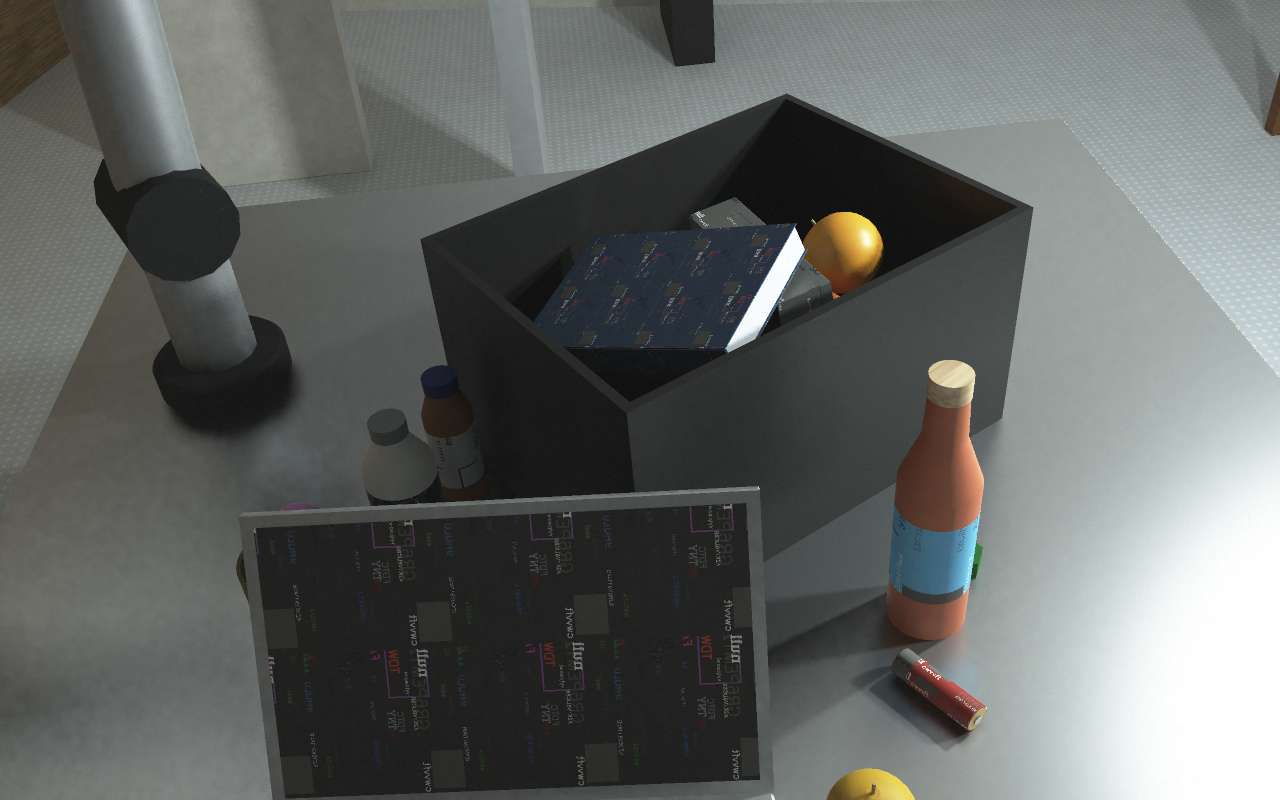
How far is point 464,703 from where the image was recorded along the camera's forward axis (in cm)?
79.8

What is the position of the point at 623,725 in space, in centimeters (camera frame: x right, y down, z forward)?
(-1.1, 21.6, 79.6)

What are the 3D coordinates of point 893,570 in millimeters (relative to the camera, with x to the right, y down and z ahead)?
(188, 127, 890)

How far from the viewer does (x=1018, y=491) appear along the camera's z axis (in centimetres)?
102.2

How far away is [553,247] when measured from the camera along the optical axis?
1071 mm

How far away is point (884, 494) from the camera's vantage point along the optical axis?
1031 millimetres

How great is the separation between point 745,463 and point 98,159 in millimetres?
3116

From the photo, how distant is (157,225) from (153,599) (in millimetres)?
328

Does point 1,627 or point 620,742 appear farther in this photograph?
point 1,627

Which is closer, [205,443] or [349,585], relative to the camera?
[349,585]

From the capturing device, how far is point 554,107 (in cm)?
349.2

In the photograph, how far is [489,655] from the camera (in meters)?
0.79

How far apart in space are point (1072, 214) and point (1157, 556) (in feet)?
1.76

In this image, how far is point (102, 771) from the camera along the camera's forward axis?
2.845ft

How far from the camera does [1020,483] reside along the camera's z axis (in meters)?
1.03

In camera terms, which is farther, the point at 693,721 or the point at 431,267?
the point at 431,267

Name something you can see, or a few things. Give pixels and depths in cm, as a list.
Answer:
- book [671,296]: 95.1 cm
- bottle [936,512]: 82.3 cm

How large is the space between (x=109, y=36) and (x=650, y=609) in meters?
0.65
